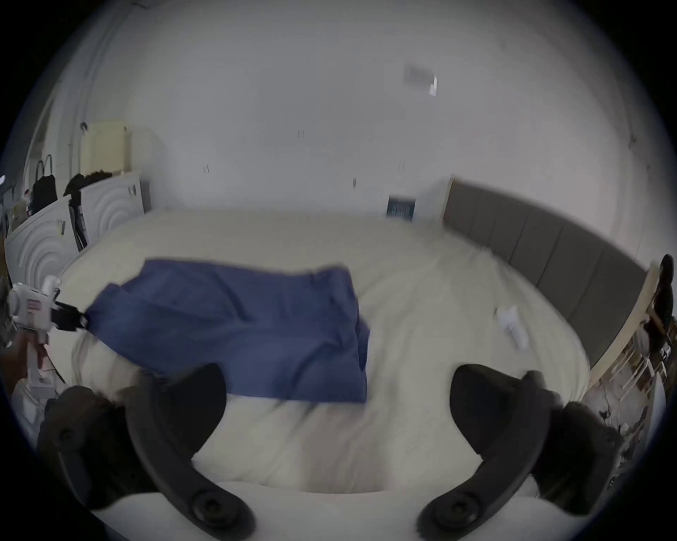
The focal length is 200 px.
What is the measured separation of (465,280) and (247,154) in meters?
1.285

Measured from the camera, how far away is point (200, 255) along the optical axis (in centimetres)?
51.9

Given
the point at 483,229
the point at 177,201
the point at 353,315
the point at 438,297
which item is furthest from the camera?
the point at 177,201

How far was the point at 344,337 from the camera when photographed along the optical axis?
0.296m

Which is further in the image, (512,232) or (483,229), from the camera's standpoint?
(483,229)

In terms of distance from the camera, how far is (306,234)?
0.719m

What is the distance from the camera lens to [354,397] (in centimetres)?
23.2

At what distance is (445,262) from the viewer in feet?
1.954

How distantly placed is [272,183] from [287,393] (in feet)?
3.839

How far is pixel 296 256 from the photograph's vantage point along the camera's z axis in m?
0.559

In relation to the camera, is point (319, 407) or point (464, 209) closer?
point (319, 407)

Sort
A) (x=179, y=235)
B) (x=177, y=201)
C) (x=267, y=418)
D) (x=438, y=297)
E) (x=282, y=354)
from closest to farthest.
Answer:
(x=267, y=418) → (x=282, y=354) → (x=438, y=297) → (x=179, y=235) → (x=177, y=201)

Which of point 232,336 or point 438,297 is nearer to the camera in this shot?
point 232,336

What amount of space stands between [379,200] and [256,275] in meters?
0.975

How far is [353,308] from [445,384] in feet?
0.694

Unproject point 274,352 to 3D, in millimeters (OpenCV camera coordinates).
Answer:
(-90, 115, 257)

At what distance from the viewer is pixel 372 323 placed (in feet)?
1.195

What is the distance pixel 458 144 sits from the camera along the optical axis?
0.976 meters

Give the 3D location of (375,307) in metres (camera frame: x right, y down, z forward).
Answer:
(0.075, 0.076, 0.402)

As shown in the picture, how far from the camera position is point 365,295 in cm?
43.3

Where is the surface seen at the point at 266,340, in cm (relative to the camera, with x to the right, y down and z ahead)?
(-10.8, 10.3, 27.4)

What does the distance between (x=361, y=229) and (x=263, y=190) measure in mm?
715

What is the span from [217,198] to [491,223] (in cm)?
155.8
